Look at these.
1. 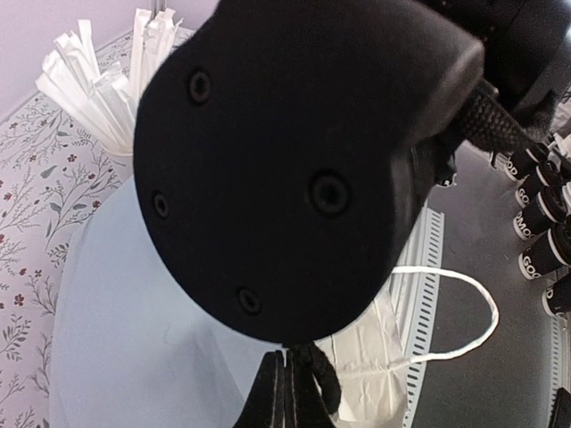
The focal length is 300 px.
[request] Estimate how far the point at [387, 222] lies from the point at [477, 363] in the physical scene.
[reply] 48 cm
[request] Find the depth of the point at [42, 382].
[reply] 23 cm
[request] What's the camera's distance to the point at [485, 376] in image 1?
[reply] 35 cm
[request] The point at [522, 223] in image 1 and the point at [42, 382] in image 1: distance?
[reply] 87 cm
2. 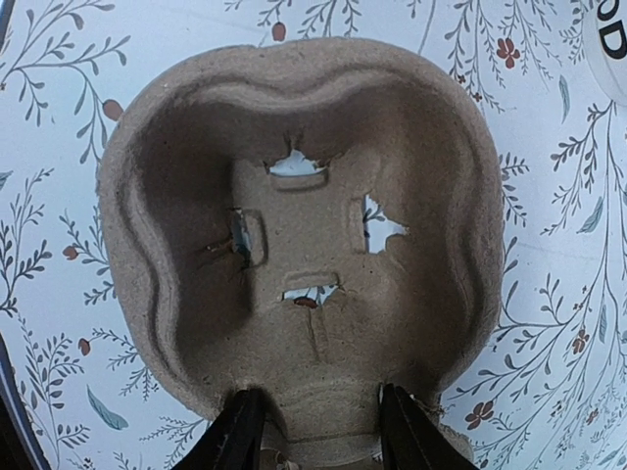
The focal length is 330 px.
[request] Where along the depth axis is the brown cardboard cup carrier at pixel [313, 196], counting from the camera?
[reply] 12 cm
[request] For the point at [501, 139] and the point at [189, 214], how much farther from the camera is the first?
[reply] 3 cm
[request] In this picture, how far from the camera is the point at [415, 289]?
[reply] 11 cm
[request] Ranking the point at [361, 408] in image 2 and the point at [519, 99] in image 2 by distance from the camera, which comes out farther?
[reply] the point at [519, 99] in image 2
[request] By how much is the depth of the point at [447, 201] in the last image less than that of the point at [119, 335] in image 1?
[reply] 21 cm
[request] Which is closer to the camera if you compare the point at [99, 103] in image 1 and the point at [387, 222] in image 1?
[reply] the point at [387, 222] in image 1
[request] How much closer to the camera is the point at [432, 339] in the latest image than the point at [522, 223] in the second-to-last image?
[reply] 42 cm
